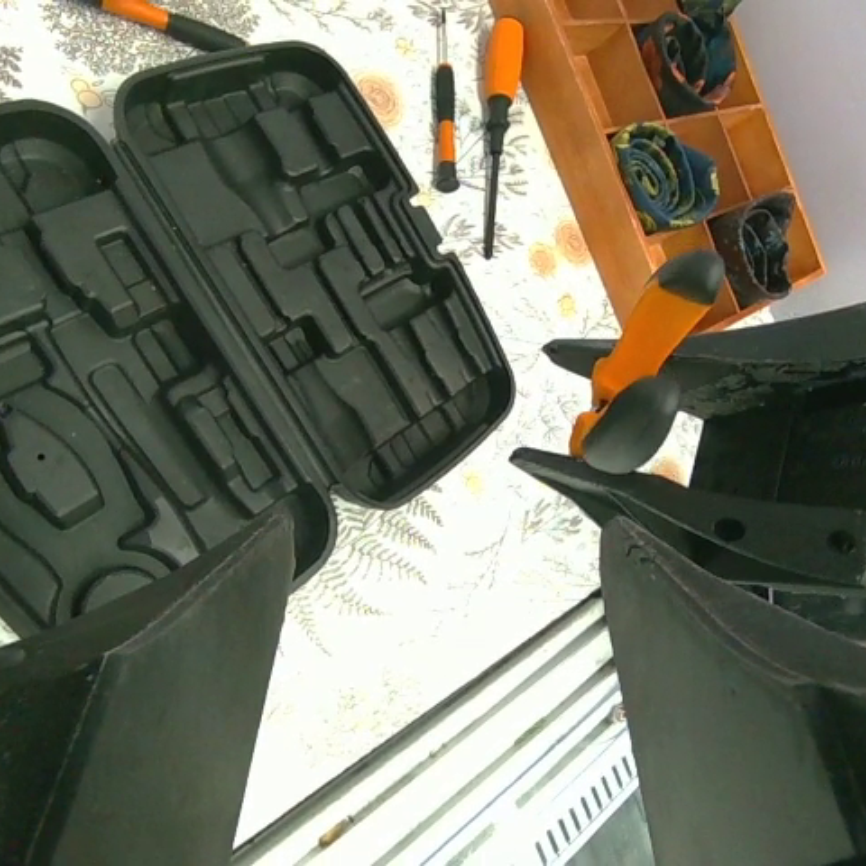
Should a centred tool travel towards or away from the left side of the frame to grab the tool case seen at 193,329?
towards
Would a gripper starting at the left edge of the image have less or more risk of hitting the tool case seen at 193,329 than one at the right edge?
more
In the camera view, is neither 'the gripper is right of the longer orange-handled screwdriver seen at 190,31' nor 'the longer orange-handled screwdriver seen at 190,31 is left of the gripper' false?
yes
